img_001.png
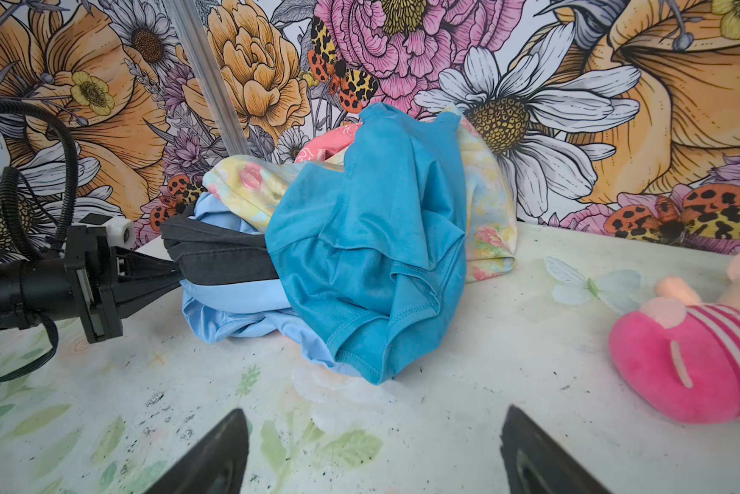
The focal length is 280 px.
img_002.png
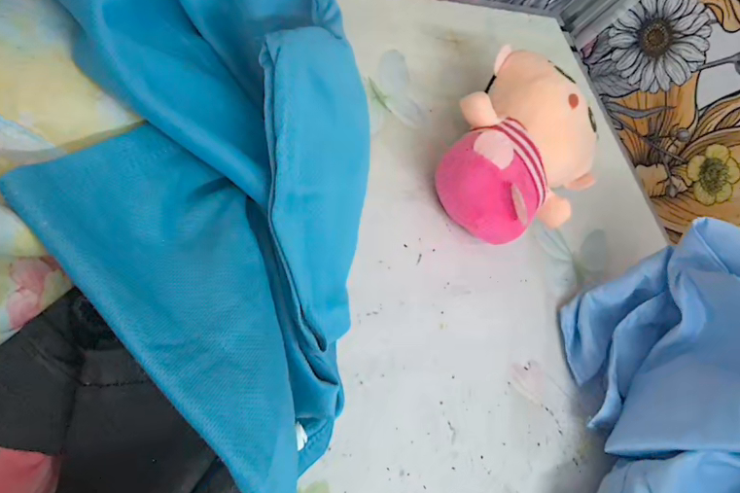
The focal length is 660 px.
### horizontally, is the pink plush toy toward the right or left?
right

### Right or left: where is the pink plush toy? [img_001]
right

